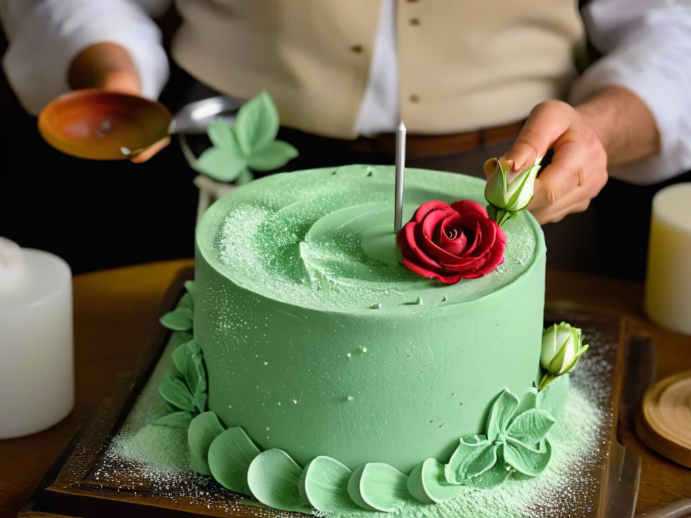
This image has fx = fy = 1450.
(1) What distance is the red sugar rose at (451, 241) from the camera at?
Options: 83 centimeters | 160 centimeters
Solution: 83 centimeters
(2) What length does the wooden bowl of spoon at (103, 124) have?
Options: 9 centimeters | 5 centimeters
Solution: 9 centimeters
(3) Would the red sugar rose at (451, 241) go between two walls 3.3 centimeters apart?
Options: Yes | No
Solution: No
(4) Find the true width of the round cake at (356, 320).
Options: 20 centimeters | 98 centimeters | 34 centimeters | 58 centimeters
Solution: 20 centimeters
